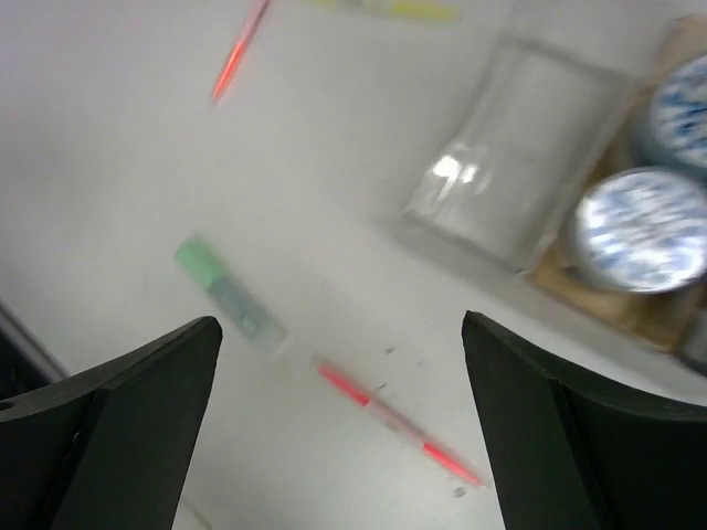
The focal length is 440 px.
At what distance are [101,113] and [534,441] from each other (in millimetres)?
452

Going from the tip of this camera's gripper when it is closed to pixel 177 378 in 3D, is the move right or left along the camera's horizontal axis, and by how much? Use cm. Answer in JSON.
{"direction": "left", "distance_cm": 4.2}

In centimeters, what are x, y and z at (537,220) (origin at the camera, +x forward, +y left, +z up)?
(29.7, -12.4, 3.3)

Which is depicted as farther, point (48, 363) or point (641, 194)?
point (48, 363)

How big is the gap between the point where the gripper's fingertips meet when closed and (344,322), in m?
0.183

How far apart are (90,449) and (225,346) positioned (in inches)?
11.29

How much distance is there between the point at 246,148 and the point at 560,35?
0.248 metres

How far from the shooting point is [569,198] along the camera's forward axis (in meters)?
0.292

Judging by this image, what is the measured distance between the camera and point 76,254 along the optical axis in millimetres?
402

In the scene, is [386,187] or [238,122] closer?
[386,187]

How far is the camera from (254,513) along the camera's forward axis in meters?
0.342

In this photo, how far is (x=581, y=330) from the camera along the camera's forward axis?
0.287 m

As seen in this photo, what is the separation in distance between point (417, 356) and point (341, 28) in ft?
0.855

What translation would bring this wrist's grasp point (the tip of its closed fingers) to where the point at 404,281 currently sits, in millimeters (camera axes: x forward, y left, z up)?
(171, -41, 10)

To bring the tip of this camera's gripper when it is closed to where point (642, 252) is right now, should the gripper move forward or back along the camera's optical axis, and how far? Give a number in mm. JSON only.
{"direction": "forward", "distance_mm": 66}

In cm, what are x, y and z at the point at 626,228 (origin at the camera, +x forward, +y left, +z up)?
(21.8, -13.7, 2.0)

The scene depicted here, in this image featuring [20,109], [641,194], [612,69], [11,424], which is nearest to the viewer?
[11,424]

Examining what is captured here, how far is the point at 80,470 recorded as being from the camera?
74mm

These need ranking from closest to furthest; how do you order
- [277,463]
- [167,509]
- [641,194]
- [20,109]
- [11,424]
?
1. [11,424]
2. [167,509]
3. [641,194]
4. [277,463]
5. [20,109]

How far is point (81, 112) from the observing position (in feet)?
1.340

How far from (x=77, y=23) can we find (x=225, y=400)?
384 mm

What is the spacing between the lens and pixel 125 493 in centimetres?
8.9

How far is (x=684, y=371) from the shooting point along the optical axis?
0.270 meters

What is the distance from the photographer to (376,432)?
1.050 ft

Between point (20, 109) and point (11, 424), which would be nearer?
point (11, 424)

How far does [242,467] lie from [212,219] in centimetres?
20.3

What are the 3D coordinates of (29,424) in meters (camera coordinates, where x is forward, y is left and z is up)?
(0.064, 0.048, -0.023)
